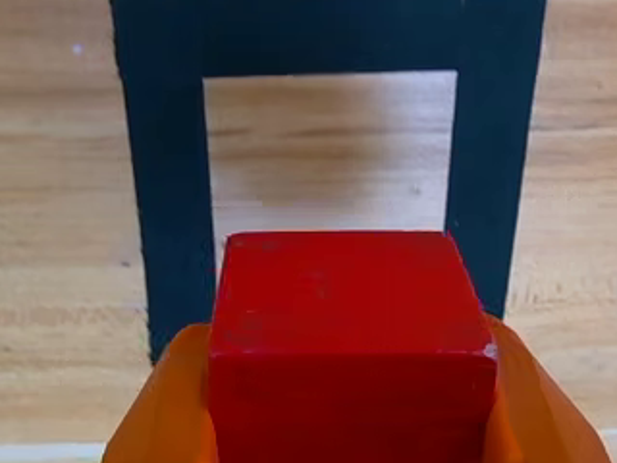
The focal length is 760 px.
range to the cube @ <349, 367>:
108 millimeters
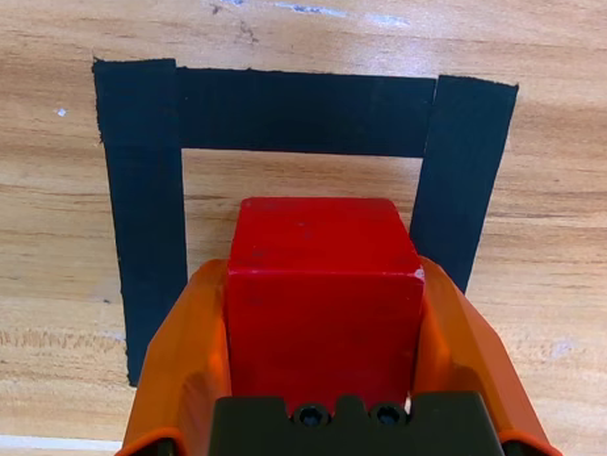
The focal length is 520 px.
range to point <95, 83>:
125 millimeters
